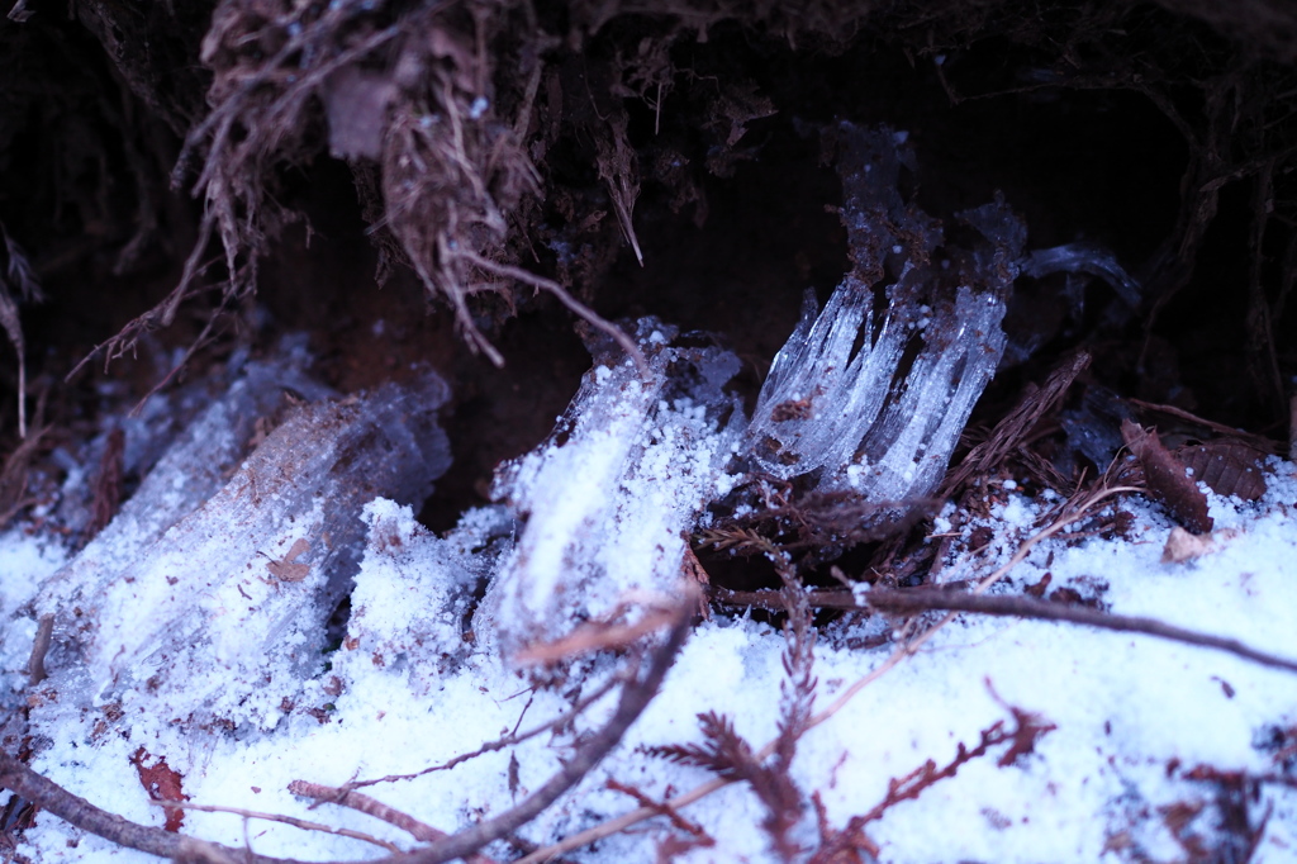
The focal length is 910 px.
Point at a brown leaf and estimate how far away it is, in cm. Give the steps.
Position in the image: (1168, 479)
Edge pixels: (1125, 421), (1207, 532)
Span in the image = sqrt((1207 - 1125)^2 + (532 - 421)^2) = 138 px
Physical span ≈ 2.6 cm
Distance from the camera = focal length * physical span / span in the image = 910 * 2.6 / 138 = 17.1 cm
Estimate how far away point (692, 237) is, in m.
0.219
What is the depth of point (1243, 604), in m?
0.156
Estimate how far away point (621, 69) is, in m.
0.171
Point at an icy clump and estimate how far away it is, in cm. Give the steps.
Position in the image: (238, 551)
Edge pixels: (33, 722), (430, 373)
Span in the image = sqrt((430 - 33)^2 + (722 - 373)^2) = 529 px
Physical span ≈ 11.5 cm
Distance from the camera = focal length * physical span / span in the image = 910 * 11.5 / 529 = 19.8 cm
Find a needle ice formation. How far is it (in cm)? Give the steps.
Position in the image: (906, 347)
Edge pixels: (820, 488), (994, 200)
Span in the image = sqrt((994 - 820)^2 + (488 - 200)^2) = 336 px
Physical span ≈ 7.2 cm
Distance from the camera = focal length * physical span / span in the image = 910 * 7.2 / 336 = 19.5 cm
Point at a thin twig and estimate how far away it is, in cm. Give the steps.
Position in the image: (825, 715)
Edge pixels: (519, 860), (1131, 487)
Span in the image = sqrt((1131 - 519)^2 + (860 - 487)^2) = 717 px
Physical span ≈ 11.6 cm
Distance from the camera = focal length * physical span / span in the image = 910 * 11.6 / 717 = 14.7 cm
